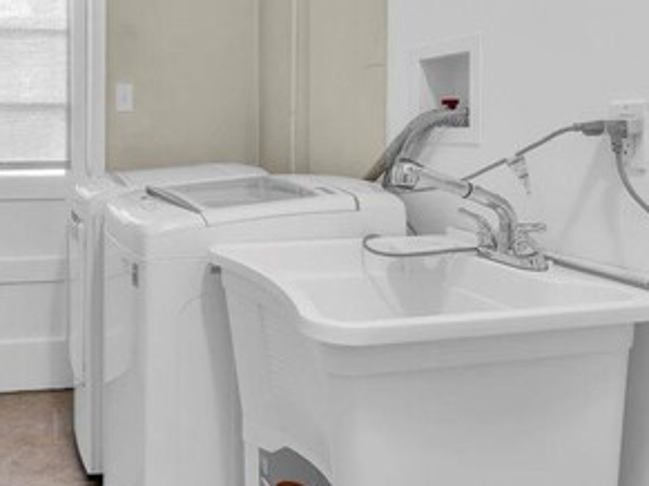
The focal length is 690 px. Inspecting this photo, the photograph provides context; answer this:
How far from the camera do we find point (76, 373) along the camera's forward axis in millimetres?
2205

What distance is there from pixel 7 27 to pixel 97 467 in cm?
176

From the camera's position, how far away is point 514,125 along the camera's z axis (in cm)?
148

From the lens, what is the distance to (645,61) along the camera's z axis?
1198mm

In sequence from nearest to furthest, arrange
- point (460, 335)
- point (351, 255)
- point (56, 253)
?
1. point (460, 335)
2. point (351, 255)
3. point (56, 253)

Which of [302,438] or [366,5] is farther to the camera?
[366,5]

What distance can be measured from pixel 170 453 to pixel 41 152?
1.74 m

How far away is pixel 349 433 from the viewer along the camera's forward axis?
39.6 inches

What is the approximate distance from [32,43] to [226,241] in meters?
1.78

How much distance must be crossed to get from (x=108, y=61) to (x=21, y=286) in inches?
40.7

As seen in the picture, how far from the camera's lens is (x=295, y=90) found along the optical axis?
8.55 feet

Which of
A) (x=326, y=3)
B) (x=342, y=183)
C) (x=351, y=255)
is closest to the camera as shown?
(x=351, y=255)

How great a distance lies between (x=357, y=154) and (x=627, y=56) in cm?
101

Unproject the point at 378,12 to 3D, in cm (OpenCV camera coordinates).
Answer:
(15, -66, 200)

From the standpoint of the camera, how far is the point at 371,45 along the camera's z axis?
6.71 ft

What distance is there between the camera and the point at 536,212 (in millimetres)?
1445

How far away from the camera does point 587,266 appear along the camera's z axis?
1.33 metres

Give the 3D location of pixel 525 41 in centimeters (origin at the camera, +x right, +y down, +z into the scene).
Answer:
(38, -40, 142)

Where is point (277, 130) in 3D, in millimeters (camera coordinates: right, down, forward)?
(-196, -464, 2836)

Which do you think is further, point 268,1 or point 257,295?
point 268,1

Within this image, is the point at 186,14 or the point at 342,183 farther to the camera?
the point at 186,14

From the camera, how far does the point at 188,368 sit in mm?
1451

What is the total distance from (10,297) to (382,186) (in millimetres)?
1752
